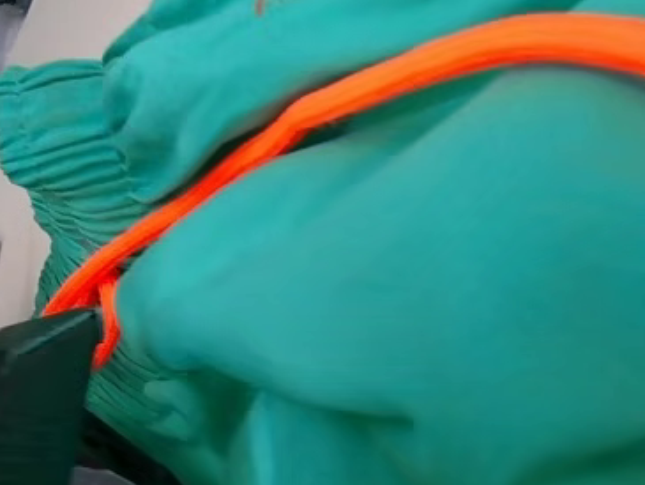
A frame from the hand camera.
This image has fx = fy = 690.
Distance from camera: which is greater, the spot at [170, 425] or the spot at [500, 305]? the spot at [170, 425]
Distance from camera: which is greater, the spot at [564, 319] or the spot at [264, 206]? the spot at [264, 206]
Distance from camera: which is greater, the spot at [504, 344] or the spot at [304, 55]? the spot at [304, 55]
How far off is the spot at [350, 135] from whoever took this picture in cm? 9.7 centimeters
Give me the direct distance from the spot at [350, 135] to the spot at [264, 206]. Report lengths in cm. 1.6 centimeters
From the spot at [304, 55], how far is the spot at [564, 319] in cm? 6.2 centimeters
